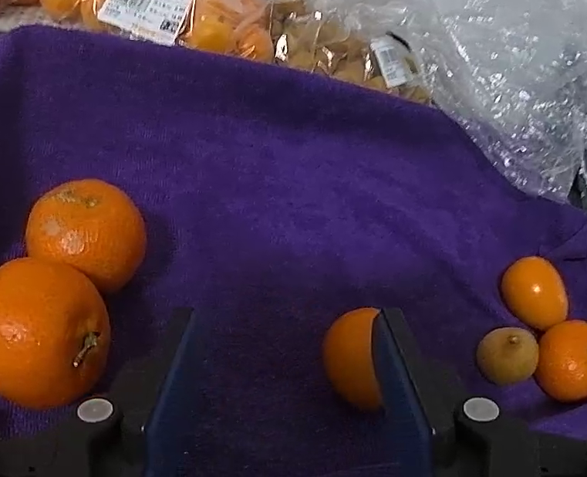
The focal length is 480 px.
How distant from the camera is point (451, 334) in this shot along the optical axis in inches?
8.06

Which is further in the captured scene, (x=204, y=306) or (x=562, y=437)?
(x=204, y=306)

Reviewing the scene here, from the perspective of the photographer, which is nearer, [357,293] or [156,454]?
[156,454]

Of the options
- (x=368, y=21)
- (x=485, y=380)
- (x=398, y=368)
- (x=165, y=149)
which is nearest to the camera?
(x=398, y=368)

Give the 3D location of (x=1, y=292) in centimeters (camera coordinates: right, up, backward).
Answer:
(-7.4, -1.5, -10.3)

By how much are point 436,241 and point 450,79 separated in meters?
0.12

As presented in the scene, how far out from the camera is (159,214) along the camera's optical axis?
18.9 centimetres

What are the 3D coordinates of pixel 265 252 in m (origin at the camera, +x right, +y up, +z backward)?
(-0.012, -0.006, -0.199)

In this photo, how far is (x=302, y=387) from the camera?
16.3cm

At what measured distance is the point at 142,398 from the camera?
0.08 meters

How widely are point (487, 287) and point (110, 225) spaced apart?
0.608ft

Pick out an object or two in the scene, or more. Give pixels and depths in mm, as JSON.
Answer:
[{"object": "small mandarin", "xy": [353, 359], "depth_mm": 151}, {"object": "towel", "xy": [295, 189], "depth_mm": 233}]

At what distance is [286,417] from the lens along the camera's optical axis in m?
0.15

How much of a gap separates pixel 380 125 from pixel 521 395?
17.2 centimetres

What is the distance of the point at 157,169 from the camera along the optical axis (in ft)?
0.68

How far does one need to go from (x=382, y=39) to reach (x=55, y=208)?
0.25m

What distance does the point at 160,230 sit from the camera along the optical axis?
185mm

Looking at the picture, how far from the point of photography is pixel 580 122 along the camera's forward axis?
28.8 centimetres
